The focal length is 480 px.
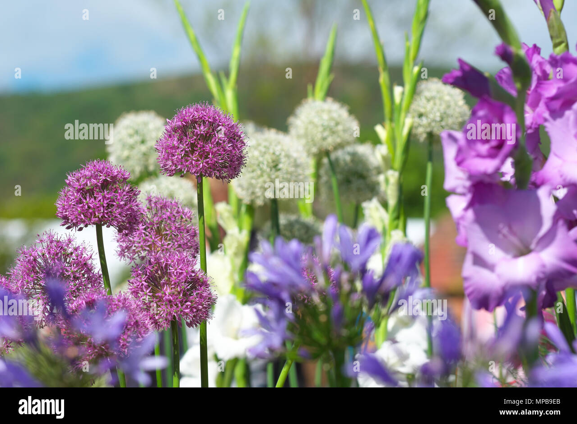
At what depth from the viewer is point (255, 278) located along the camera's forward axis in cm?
25

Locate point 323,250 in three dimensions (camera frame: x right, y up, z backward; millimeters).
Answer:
(19, -21, -262)

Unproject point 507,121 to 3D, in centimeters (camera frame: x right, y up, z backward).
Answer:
(11, 4, -23)

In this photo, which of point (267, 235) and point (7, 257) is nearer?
point (267, 235)

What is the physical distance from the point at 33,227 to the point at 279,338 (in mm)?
5732

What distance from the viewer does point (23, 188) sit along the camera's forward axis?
49.5 feet

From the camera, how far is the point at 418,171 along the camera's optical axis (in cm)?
711

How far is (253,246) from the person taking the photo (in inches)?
43.4

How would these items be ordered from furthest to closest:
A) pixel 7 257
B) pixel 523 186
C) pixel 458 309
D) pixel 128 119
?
1. pixel 7 257
2. pixel 458 309
3. pixel 128 119
4. pixel 523 186

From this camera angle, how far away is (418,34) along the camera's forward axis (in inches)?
22.6

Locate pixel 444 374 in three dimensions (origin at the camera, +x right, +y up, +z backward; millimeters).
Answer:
(75, -78, -232)

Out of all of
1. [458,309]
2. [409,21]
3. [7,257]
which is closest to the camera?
[458,309]

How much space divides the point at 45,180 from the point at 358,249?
18.4 metres

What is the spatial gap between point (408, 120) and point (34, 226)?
555 centimetres

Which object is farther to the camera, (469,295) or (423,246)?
(423,246)

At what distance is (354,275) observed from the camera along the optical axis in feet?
0.84

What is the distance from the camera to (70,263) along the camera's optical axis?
34 cm

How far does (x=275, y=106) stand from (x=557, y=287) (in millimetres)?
10822

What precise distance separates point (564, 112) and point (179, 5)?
51 centimetres

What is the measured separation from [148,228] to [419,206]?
778 centimetres

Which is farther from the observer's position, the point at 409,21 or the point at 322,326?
the point at 409,21

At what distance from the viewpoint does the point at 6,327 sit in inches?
10.0

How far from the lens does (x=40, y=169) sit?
17.1 meters
